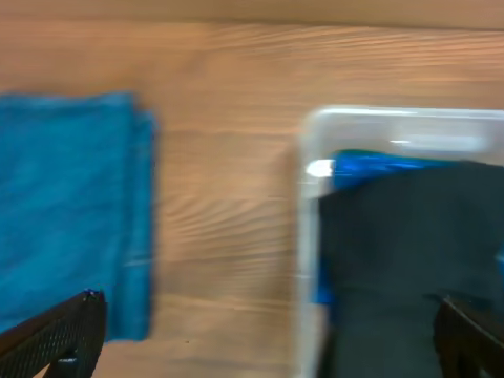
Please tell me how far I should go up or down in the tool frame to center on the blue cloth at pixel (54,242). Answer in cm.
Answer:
15.1 centimeters down
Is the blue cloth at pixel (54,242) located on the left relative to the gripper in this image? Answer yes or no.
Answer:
Yes
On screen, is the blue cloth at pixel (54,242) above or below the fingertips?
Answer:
Above
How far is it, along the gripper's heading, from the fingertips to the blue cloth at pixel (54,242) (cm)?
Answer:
24.8 centimeters
